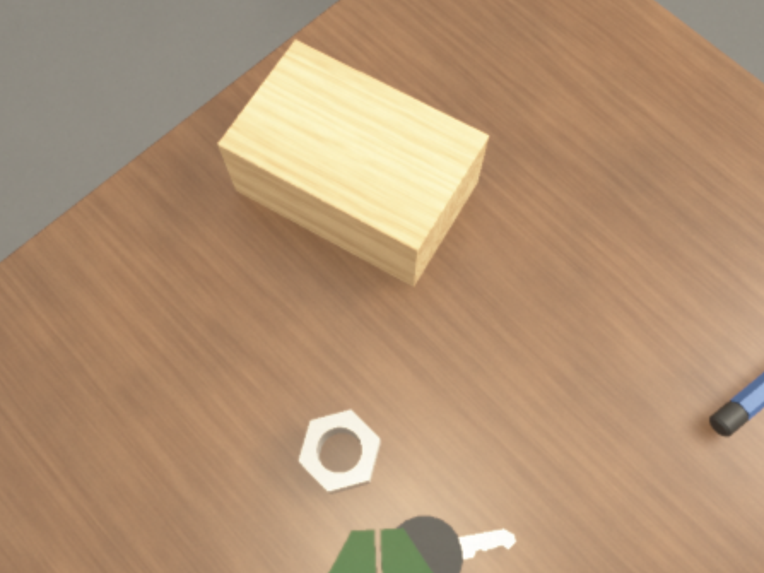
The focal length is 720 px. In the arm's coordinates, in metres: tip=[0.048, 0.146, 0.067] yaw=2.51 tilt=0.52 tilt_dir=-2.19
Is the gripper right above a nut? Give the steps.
Nut: at (329, 430)
Going straight down, the gripper lands at: (381, 550)
Error right in the image ≈ -0.016 m
Error up in the image ≈ 0.043 m
Image right, in the arm's axes = (cos(yaw), sin(yaw)) = (cos(2.51), sin(2.51)) = (-0.807, 0.590)
Image up, in the arm's axes = (-sin(yaw), cos(yaw)) = (-0.590, -0.807)
Move = error right × image right + error up × image up = -0.016 × (-0.807, 0.590) + 0.043 × (-0.590, -0.807) = (-0.012, -0.044) m
Target = tip + move = (0.048, 0.146) + (-0.012, -0.044) = (0.036, 0.102) m
Length of the move = √((-0.012)² + (-0.044)²) = 0.046 m
Lined up (within 0.02 m)? 0.046 ≥ 0.02, so no
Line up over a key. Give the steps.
Key: at (448, 546)
Going straight down, the gripper lands at: (381, 550)
Error right in the image ≈ 0.024 m
Error up in the image ≈ 0.001 m
Image right, in the arm's axes = (cos(yaw), sin(yaw)) = (cos(2.51), sin(2.51)) = (-0.807, 0.590)
Image up, in the arm's axes = (-sin(yaw), cos(yaw)) = (-0.590, -0.807)
Move = error right × image right + error up × image up = 0.024 × (-0.807, 0.590) + 0.001 × (-0.590, -0.807) = (-0.020, 0.013) m
Target = tip + move = (0.048, 0.146) + (-0.020, 0.013) = (0.028, 0.159) m
Length of the move = √((-0.020)² + 0.013²) = 0.024 m
Lined up already (within 0.02 m)? 0.024 ≥ 0.02, so no
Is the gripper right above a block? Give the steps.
Block: at (354, 161)
Going straight down, the gripper lands at: (381, 550)
Error right in the image ≈ -0.003 m
Error up in the image ≈ 0.136 m
Image right, in the arm's axes = (cos(yaw), sin(yaw)) = (cos(2.51), sin(2.51)) = (-0.807, 0.590)
Image up, in the arm's axes = (-sin(yaw), cos(yaw)) = (-0.590, -0.807)
Move = error right × image right + error up × image up = -0.003 × (-0.807, 0.590) + 0.136 × (-0.590, -0.807) = (-0.078, -0.112) m
Target = tip + move = (0.048, 0.146) + (-0.078, -0.112) = (-0.030, 0.034) m
Length of the move = √((-0.078)² + (-0.112)²) = 0.136 m
Lined up (within 0.02 m)? 0.136 ≥ 0.02, so no
